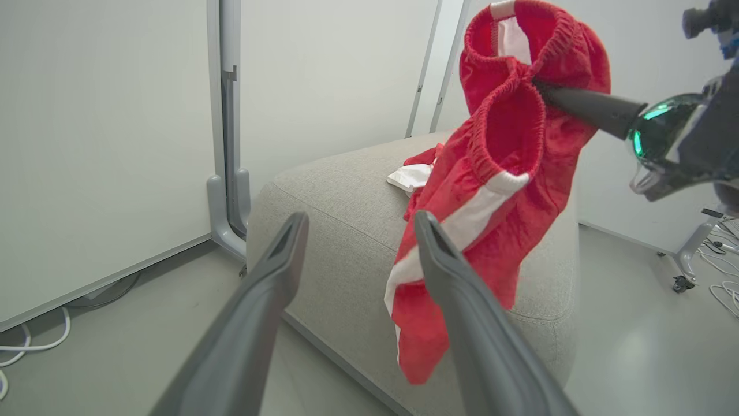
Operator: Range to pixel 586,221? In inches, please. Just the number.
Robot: 52.0
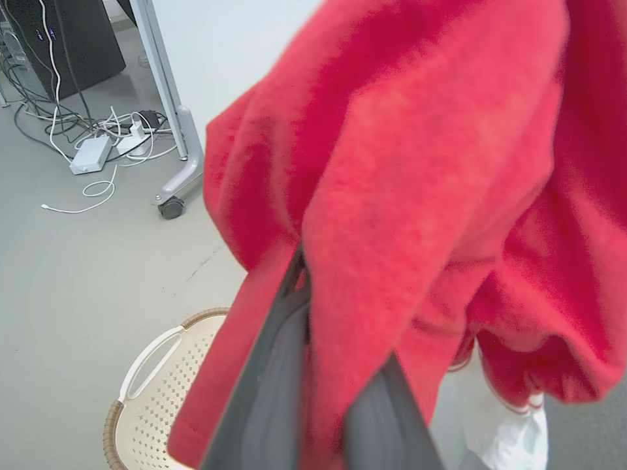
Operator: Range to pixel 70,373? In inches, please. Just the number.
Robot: 23.1
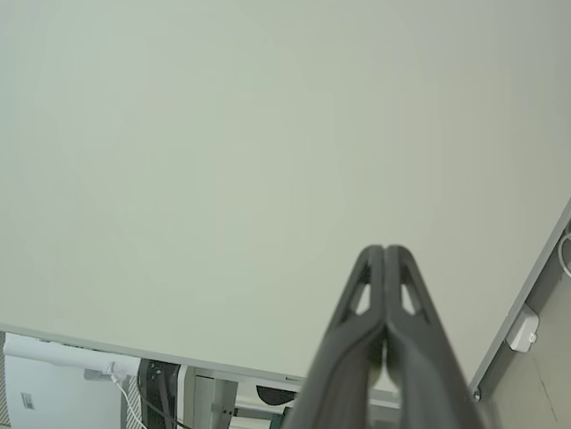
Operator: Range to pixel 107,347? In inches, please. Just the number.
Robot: 41.1
